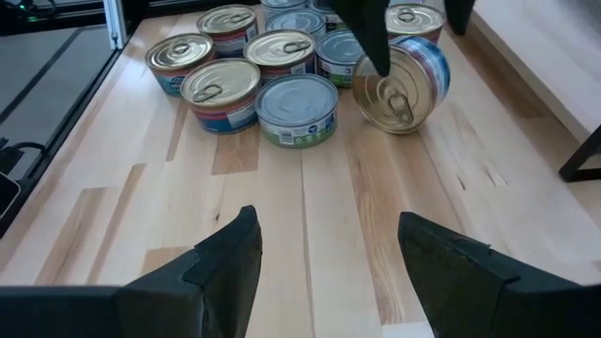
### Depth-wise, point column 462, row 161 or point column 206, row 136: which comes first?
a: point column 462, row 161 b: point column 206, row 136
a: point column 462, row 161

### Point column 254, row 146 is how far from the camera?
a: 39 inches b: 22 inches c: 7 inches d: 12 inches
d: 12 inches

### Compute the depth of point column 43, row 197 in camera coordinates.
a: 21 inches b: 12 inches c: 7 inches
b: 12 inches

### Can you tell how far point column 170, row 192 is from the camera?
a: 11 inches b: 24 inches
a: 11 inches

